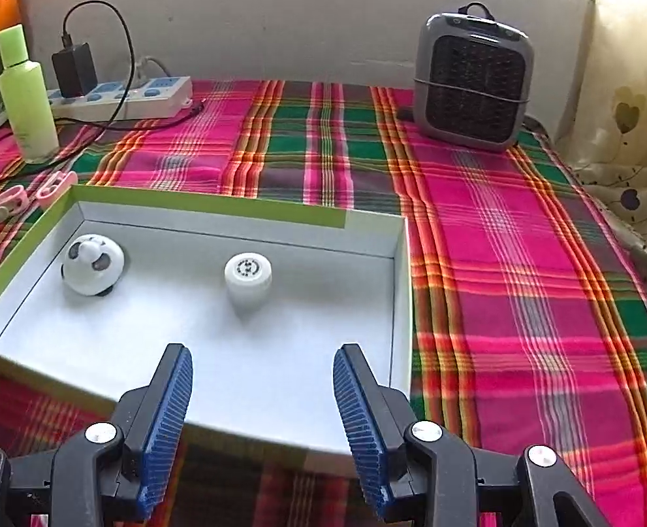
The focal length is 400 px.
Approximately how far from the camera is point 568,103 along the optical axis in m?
0.567

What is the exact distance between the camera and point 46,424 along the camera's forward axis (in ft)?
0.532

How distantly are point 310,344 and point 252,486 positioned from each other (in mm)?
83

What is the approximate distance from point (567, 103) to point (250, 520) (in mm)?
735

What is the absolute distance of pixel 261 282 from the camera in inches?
8.67

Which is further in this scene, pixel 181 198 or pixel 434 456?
pixel 181 198

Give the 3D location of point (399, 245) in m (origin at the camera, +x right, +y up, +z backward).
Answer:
(0.047, 0.011, -0.248)

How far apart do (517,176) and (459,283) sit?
0.180m

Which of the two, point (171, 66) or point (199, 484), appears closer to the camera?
point (199, 484)

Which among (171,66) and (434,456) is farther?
(171,66)

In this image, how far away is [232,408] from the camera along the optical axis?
185mm

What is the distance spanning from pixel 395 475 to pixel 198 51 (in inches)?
24.53

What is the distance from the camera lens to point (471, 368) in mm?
208

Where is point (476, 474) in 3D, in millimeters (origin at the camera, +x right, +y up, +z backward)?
(33, -43, -71)

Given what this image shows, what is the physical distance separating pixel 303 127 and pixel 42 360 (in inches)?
12.73

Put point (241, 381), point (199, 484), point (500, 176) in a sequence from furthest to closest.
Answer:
point (500, 176)
point (241, 381)
point (199, 484)

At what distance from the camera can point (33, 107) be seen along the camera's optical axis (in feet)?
1.003

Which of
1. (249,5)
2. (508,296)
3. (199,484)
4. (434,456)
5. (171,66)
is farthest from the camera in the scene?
(171,66)

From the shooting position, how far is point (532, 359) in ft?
0.699

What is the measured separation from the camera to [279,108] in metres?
0.435

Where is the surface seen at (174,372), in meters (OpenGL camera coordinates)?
(-0.038, -0.029, -0.097)

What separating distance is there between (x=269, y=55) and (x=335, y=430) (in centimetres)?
54.0

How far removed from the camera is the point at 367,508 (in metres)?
0.155
